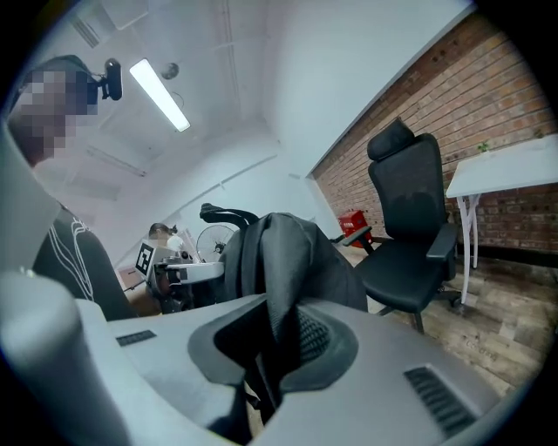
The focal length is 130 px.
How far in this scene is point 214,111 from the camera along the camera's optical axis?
5.764 feet

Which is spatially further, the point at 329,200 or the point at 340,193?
the point at 329,200

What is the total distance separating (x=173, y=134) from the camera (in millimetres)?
1798

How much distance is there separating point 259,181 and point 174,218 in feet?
6.06

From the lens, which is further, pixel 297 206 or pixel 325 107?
pixel 297 206

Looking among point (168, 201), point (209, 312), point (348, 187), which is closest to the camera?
point (209, 312)

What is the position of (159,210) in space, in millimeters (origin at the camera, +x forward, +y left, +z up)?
(2169, 2508, 303)

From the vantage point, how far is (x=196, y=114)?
1649mm

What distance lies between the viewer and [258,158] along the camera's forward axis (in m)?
2.41

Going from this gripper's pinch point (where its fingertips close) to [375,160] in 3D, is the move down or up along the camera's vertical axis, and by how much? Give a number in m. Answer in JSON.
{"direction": "up", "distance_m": 0.493}

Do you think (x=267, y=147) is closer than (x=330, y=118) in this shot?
No

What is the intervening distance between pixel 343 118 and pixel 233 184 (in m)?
2.04

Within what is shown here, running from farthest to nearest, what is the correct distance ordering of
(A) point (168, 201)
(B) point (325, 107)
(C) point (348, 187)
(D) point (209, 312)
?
(A) point (168, 201) → (C) point (348, 187) → (B) point (325, 107) → (D) point (209, 312)

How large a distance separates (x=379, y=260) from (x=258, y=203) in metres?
2.08

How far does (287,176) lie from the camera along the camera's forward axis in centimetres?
244.4

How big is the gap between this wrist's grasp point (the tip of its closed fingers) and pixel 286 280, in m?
0.02

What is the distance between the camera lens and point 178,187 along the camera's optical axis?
2.23 m

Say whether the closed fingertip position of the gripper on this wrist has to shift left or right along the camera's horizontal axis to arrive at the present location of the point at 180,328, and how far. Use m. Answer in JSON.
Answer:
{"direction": "left", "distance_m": 0.039}

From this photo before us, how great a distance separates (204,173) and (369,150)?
8.745ft

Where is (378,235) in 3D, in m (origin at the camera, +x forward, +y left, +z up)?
(1.551, -1.350, -0.146)

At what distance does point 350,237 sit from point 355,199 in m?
1.10

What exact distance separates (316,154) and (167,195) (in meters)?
2.88

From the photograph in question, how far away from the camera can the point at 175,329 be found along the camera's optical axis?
4.1 cm

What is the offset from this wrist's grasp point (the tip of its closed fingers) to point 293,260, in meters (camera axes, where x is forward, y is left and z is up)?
(-0.003, -0.018, 0.024)

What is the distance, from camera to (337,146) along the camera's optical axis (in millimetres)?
1420

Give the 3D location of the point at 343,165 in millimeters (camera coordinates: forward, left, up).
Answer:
(1516, -825, 772)

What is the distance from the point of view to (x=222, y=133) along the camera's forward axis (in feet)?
7.63
